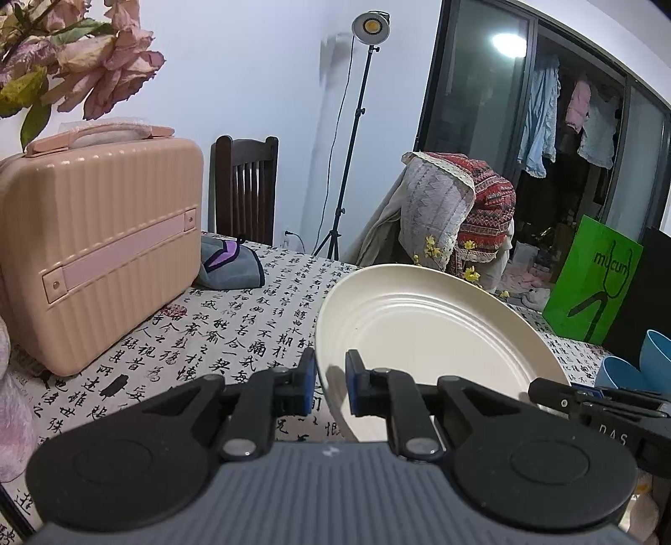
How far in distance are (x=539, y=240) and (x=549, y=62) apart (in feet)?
7.644

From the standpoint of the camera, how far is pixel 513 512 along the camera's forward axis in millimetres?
35

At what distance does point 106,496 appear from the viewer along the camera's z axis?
1.35 inches

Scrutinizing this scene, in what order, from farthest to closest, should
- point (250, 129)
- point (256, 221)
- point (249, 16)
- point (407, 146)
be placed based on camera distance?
point (407, 146)
point (256, 221)
point (250, 129)
point (249, 16)

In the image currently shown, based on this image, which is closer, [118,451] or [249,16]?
[118,451]

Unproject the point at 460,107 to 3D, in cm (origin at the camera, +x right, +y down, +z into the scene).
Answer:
(85.8, -114.9, 174.9)

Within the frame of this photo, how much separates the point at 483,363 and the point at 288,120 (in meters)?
1.341

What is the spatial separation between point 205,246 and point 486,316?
0.481 meters

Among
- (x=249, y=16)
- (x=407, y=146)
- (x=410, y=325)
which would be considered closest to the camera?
(x=410, y=325)

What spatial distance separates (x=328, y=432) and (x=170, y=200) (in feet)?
1.136

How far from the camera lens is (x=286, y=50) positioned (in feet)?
3.181

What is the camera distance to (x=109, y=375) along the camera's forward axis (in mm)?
289

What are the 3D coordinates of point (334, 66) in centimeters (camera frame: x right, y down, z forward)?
(1.1, -125.4, 155.0)

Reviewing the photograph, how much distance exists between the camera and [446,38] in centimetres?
151.5

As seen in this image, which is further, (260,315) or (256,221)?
(256,221)

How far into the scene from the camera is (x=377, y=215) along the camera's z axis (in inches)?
51.86

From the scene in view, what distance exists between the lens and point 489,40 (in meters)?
1.483

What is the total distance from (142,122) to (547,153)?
9.624 ft

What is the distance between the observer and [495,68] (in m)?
1.574

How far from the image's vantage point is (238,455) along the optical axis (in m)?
0.054

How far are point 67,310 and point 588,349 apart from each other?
0.951 m

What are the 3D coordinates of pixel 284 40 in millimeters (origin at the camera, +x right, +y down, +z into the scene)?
(-180, -902, 922)

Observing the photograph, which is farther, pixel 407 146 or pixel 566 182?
pixel 566 182
